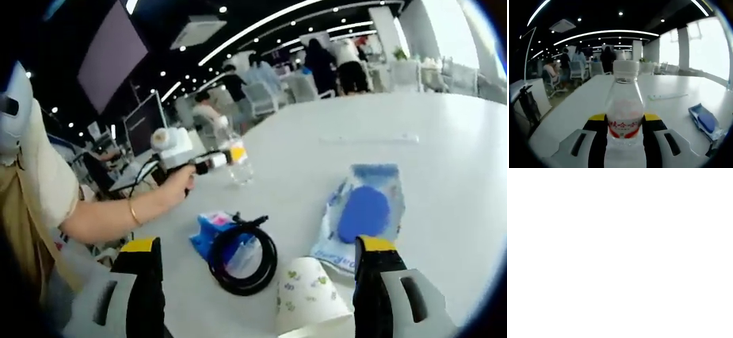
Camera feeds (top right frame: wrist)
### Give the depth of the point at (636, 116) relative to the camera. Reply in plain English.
In this image, the depth of the point at (636, 116) is roughly 84mm.

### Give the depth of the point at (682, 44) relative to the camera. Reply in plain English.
In this image, the depth of the point at (682, 44) is roughly 1974mm.

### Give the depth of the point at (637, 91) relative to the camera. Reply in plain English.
In this image, the depth of the point at (637, 91) is roughly 90mm.

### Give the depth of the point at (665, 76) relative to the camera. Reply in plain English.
In this image, the depth of the point at (665, 76) is roughly 866mm.

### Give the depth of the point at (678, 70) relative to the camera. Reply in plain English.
In this image, the depth of the point at (678, 70) is roughly 1936mm.

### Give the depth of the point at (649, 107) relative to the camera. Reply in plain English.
In this image, the depth of the point at (649, 107) is roughly 273mm.

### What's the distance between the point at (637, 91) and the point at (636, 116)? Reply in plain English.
As the crow flies, the point at (637, 91) to the point at (636, 116) is 30mm.

